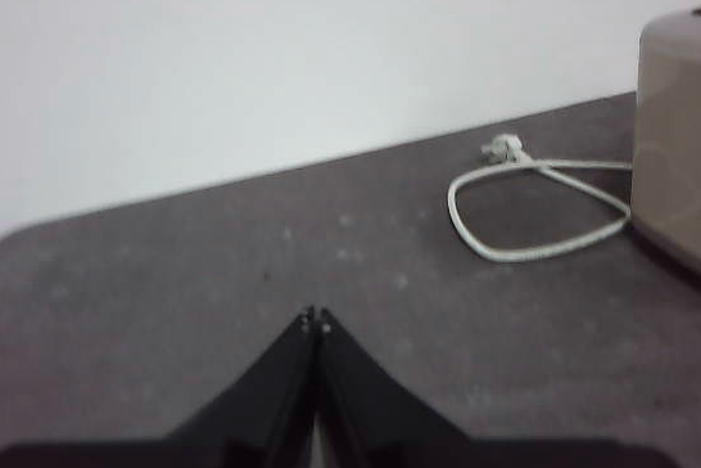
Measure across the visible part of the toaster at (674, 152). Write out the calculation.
Real span ≈ 17.5 cm
Edges: (674, 14), (674, 255)
Span in pixels = 255 - 14 = 241 px
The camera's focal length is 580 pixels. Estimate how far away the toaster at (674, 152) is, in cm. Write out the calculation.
Distance from the camera = focal length * real span / span in pixels = 580 * 17.5 / 241 = 42.1 cm
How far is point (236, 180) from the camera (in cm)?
79.5
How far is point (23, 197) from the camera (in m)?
0.765
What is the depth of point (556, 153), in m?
0.690
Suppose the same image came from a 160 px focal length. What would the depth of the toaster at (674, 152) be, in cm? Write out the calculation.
Distance from the camera = focal length * real span / span in pixels = 160 * 17.5 / 241 = 11.6 cm
